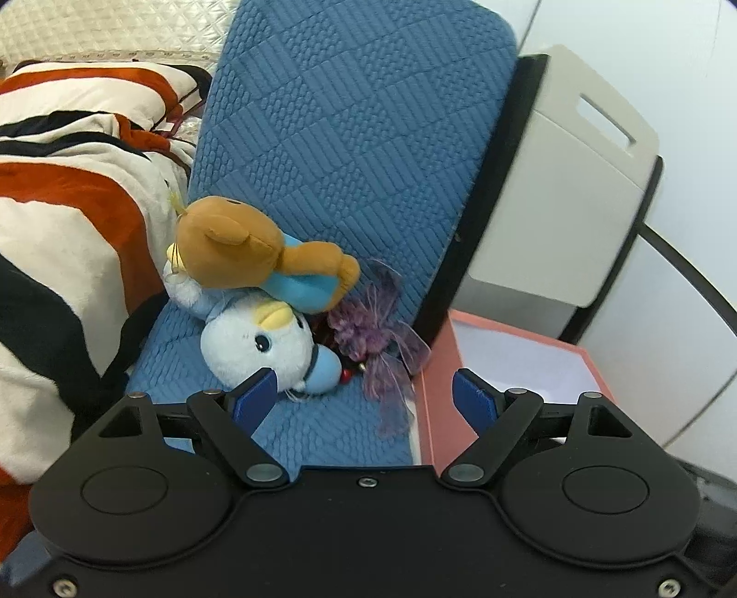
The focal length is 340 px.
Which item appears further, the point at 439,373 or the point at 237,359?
the point at 439,373

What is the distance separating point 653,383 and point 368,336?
1.729 feet

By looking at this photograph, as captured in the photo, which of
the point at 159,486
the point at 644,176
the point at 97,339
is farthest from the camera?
the point at 644,176

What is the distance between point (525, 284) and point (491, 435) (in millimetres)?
449

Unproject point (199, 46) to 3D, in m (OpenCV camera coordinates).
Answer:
(-0.566, -0.819, 0.819)

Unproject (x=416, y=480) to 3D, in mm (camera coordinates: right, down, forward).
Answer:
(9, 37, 60)

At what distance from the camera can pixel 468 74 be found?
13.50 inches

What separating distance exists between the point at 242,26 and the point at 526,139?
36.2cm

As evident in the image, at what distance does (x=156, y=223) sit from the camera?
42.7cm

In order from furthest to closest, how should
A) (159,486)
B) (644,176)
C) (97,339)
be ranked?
(644,176) → (97,339) → (159,486)

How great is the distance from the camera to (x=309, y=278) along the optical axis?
36.3 centimetres

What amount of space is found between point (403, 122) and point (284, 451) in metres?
0.412

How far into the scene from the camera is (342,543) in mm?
43

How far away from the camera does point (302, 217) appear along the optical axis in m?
0.429

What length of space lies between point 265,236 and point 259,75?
208 millimetres

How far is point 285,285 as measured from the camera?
360mm

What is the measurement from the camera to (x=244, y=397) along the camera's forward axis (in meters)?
0.101

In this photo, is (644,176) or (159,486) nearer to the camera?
(159,486)

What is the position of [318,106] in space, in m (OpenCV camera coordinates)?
(-0.061, -0.219, 0.362)

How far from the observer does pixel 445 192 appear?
41.8 centimetres

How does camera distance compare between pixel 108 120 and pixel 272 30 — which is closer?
pixel 272 30

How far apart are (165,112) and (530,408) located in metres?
0.820

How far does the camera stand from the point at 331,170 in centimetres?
40.2
